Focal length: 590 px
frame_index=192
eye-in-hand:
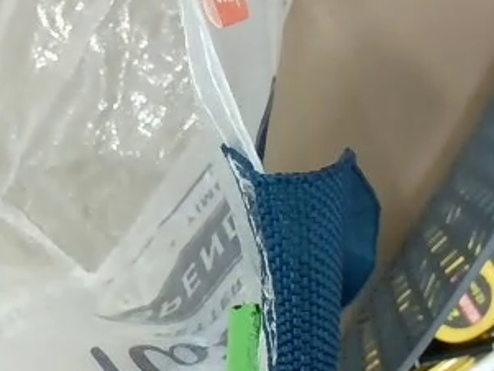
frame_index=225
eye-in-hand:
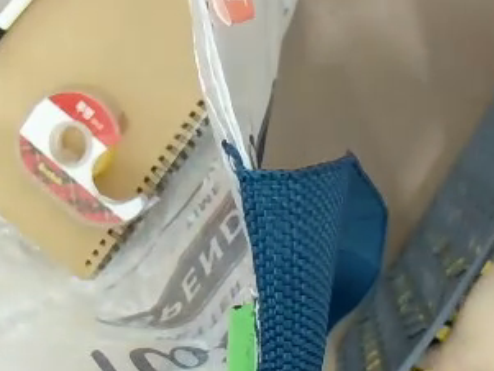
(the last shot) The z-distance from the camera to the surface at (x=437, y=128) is 35.6 cm.
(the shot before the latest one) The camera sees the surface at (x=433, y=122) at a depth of 35.5 cm.
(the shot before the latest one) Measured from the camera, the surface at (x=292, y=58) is 35.2 cm away.
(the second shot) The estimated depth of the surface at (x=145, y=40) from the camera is 33.4 cm.
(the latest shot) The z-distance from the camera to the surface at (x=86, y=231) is 35.5 cm.
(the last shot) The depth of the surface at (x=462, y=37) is 34.4 cm.
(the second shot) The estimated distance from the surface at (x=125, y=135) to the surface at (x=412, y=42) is 18.2 cm.
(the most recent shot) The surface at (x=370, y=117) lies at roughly 35.7 cm from the camera.
